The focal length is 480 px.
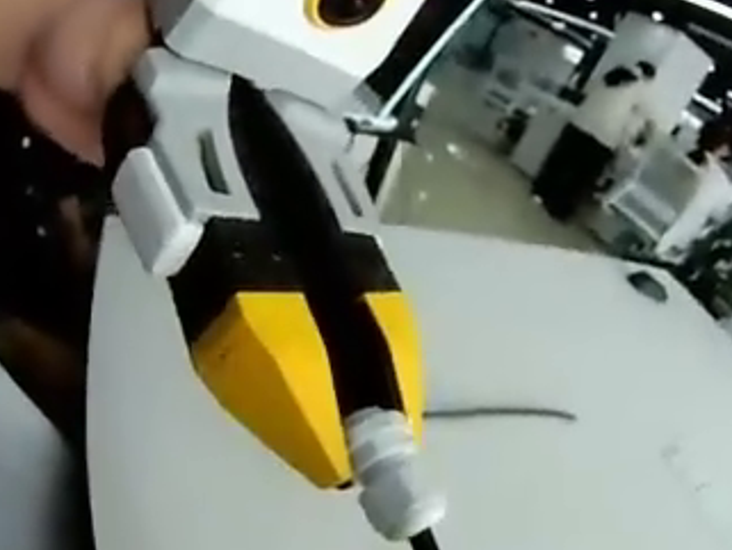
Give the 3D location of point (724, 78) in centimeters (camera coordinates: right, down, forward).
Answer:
(397.0, -258.3, 418.5)

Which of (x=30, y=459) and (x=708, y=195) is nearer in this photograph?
(x=30, y=459)

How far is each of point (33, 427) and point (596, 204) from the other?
11.775 ft

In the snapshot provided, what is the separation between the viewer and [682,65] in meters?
4.211

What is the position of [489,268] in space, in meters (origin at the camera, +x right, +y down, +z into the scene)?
(0.178, -0.013, 0.689)

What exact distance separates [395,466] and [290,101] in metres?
0.137

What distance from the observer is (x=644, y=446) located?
464 millimetres

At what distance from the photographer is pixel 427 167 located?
3.426m

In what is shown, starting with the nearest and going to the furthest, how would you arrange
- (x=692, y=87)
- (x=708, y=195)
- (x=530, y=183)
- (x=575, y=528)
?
(x=575, y=528), (x=708, y=195), (x=530, y=183), (x=692, y=87)

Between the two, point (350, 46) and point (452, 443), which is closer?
point (350, 46)

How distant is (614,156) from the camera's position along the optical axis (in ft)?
10.248

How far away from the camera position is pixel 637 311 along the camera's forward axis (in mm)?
768

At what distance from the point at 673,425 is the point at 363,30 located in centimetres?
60.6

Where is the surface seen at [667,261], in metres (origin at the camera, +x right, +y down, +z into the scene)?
(1.680, -0.147, 2.359)

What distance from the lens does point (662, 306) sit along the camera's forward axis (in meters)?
0.838

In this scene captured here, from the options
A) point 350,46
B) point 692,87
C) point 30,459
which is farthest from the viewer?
point 692,87

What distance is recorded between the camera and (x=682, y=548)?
1.136 feet

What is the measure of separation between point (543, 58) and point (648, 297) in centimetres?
489.5

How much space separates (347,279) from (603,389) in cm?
50.9

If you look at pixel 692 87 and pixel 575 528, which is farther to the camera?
pixel 692 87

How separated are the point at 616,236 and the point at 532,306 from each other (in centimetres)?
270.2

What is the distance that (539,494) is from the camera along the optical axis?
36.7 cm

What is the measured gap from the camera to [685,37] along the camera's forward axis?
401.8 cm
